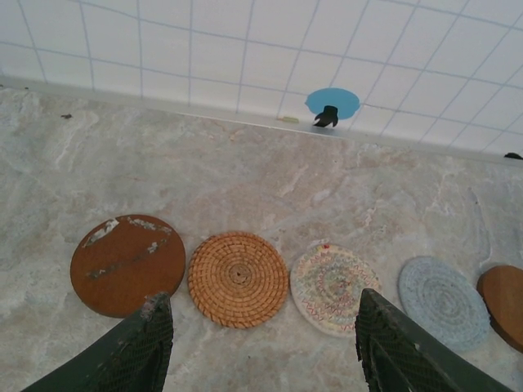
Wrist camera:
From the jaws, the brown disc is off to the left as seen in the photo.
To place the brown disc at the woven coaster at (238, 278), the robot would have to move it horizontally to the right in the image.
